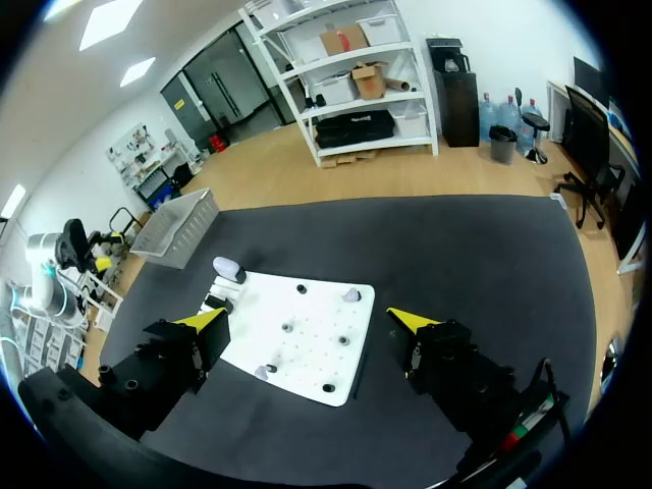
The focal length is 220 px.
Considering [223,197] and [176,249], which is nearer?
[176,249]

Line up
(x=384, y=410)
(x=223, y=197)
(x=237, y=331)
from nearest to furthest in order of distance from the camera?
1. (x=384, y=410)
2. (x=237, y=331)
3. (x=223, y=197)

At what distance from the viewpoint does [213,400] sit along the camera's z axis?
0.23 meters

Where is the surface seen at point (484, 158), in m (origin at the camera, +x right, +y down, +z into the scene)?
(1.464, -0.678, 1.325)

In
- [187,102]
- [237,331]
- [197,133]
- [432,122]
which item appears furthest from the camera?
[197,133]

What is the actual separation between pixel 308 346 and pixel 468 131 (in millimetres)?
2085

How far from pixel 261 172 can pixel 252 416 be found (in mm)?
2613

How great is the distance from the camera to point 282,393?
219 millimetres

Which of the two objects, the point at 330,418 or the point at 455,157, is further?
the point at 455,157

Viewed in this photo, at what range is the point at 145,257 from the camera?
52.8 cm

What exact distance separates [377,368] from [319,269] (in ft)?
0.57

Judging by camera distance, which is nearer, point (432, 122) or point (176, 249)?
point (176, 249)

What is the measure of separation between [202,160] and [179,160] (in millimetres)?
638

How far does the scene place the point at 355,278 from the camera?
297 millimetres

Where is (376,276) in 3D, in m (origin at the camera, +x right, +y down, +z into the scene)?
(0.086, 0.054, 0.286)

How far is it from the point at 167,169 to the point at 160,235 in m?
4.20

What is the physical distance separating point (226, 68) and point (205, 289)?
4.28 metres

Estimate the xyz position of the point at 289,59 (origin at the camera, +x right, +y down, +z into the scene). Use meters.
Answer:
(-0.210, -1.569, 1.414)

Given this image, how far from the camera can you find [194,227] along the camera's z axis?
1.679ft

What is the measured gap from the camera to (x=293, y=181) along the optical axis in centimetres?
205.9

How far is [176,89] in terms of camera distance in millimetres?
3067

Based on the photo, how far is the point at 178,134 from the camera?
3.81 meters

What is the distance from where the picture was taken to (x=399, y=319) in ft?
0.29
